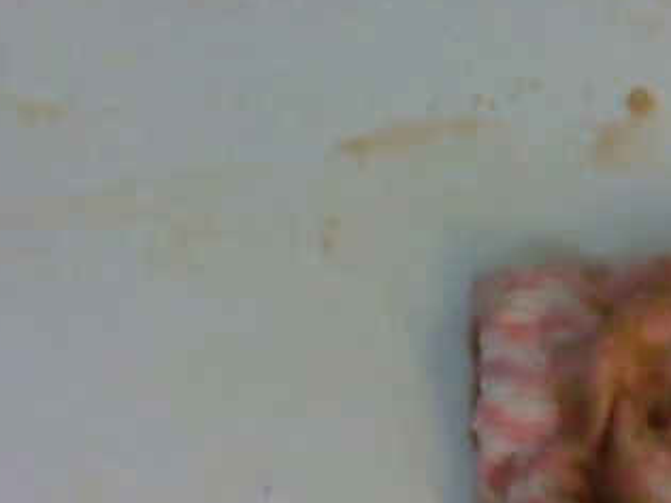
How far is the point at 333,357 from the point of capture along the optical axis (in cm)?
34.1

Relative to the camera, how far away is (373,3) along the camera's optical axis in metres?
0.36

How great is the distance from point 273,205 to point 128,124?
0.05 meters

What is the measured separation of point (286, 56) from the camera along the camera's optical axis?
1.176ft

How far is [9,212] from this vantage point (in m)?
0.35

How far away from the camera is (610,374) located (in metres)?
0.32

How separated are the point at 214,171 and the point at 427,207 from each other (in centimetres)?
5.9

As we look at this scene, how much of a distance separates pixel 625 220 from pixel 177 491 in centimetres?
13.9

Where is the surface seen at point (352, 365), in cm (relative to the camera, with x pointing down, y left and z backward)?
(3.0, -0.4, -34.0)

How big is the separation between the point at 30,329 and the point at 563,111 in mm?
154

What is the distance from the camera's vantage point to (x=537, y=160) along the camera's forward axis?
347 mm

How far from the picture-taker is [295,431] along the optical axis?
33.8 centimetres

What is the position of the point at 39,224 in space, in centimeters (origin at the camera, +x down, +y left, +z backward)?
(-0.7, 7.9, -35.1)

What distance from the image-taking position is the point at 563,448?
32.1 cm

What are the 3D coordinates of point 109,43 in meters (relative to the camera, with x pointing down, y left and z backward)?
(-0.057, 0.062, -0.362)

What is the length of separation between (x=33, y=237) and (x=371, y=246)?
0.09m

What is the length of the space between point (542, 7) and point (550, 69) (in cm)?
1.8

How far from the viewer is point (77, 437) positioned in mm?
342
